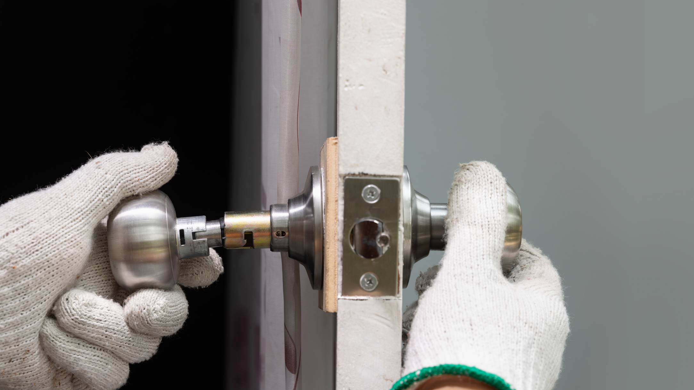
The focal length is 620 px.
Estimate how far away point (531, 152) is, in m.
0.415
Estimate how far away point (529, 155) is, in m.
0.415
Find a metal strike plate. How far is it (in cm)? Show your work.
Pixel: (371, 237)
Endpoints: (369, 295), (372, 177)
Apparent size = sqrt((372 - 369)**2 + (295 - 177)**2) = 118 px
Real size ~ 5.4 cm
Depth = focal length * real size / apparent size = 620 * 5.4 / 118 = 28.4 cm
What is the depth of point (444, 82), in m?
0.418
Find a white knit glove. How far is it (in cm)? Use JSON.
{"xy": [61, 288], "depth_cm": 32.8}
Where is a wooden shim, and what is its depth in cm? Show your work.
Pixel: (330, 225)
Endpoints: (330, 137), (330, 310)
Apparent size = 310 - 137 = 173 px
Real size ~ 8.0 cm
Depth = focal length * real size / apparent size = 620 * 8.0 / 173 = 28.7 cm
